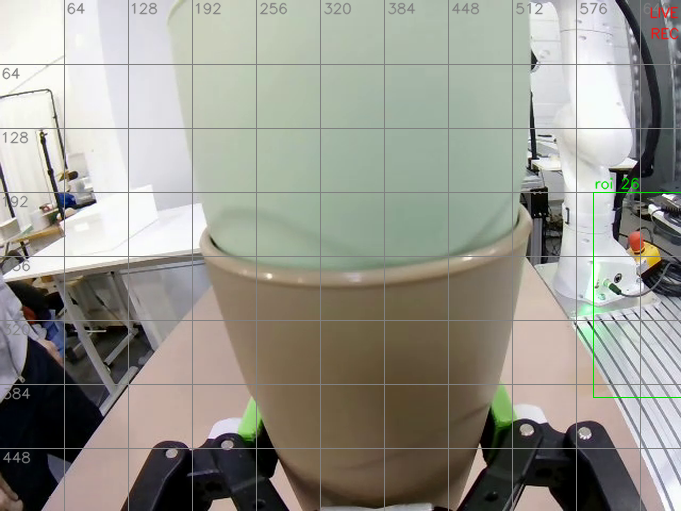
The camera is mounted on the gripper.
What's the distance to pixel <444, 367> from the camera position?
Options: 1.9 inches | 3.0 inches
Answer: 3.0 inches
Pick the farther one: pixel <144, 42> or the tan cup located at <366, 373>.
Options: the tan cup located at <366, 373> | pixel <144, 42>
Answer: pixel <144, 42>
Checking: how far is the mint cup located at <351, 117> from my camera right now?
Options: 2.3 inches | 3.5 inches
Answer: 2.3 inches
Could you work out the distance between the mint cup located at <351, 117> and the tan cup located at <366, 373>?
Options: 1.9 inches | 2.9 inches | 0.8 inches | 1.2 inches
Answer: 1.9 inches
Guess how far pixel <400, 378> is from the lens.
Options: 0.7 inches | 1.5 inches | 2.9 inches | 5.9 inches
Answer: 2.9 inches
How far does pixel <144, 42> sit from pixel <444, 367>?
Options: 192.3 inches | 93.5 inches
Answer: 93.5 inches
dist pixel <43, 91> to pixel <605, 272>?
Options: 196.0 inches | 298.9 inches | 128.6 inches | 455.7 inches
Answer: 196.0 inches
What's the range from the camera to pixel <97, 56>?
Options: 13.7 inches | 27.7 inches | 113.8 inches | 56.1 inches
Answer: 56.1 inches
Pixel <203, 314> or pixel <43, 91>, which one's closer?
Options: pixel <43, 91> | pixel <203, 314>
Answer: pixel <203, 314>
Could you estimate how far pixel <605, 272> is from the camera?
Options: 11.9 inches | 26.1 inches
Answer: 26.1 inches
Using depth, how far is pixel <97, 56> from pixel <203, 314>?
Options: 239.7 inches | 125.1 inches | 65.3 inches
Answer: 65.3 inches
